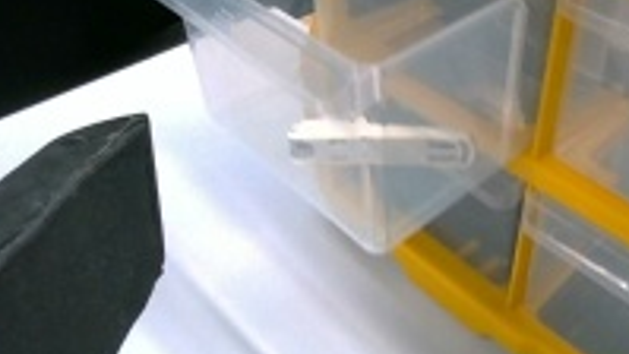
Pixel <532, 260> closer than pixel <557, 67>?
No

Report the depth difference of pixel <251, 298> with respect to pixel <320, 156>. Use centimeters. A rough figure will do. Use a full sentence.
The front-to-back separation from pixel <320, 156> back to pixel <251, 298> is 15 cm.

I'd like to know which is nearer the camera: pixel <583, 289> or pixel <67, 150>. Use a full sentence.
In the depth comparison of pixel <583, 289> and pixel <67, 150>, the closer one is pixel <67, 150>.

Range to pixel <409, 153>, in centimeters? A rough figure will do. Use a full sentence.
Pixel <409, 153> appears at a camera distance of 22 cm.

